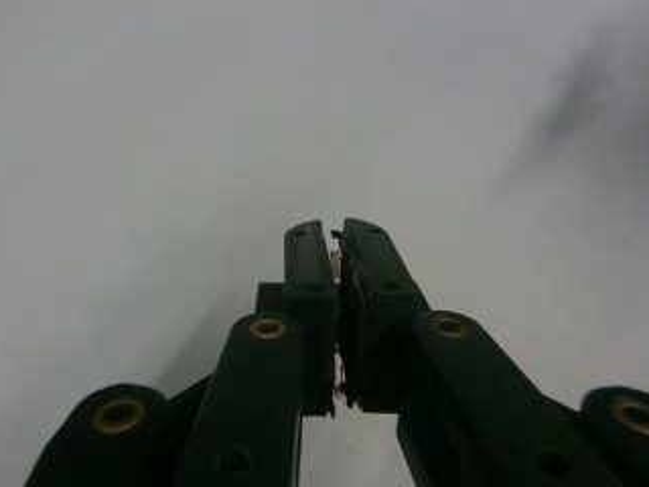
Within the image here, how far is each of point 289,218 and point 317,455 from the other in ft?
0.309

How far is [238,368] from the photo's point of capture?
0.063 m

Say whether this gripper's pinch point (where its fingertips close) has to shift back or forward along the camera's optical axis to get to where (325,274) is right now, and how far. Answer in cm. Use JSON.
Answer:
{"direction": "back", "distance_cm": 2.7}

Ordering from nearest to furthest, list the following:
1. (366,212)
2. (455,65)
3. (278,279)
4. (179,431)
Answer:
(179,431) < (278,279) < (366,212) < (455,65)

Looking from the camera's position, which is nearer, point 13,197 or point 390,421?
point 390,421

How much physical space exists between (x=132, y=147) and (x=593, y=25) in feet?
0.948

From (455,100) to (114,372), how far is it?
210 mm

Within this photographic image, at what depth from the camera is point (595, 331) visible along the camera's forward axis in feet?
0.593

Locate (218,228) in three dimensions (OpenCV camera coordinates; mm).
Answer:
(-46, -6, 184)

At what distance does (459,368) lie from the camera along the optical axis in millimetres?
65

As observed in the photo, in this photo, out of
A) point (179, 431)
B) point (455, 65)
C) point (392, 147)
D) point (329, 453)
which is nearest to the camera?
point (179, 431)

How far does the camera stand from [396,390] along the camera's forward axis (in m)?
0.082

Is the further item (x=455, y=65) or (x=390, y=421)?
(x=455, y=65)

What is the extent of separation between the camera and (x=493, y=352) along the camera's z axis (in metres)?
0.070

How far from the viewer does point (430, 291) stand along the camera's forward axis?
0.181 m

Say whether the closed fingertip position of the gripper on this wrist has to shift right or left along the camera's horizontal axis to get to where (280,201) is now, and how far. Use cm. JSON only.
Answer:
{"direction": "left", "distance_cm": 2.1}

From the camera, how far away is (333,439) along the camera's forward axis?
0.487 feet

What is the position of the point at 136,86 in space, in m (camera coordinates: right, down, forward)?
(-0.098, -0.082, 0.222)

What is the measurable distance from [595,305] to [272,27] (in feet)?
0.720

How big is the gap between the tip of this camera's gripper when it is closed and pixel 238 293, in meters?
0.069

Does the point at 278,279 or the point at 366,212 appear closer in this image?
the point at 278,279

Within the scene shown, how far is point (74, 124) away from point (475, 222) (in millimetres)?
195

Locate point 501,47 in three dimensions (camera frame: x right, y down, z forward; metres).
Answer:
(0.105, -0.116, 0.269)

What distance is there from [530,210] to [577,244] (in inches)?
0.94

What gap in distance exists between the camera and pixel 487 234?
19.9cm

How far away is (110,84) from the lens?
0.220 m

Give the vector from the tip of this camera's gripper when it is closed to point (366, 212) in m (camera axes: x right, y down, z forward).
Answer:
(0.017, -0.020, 0.085)
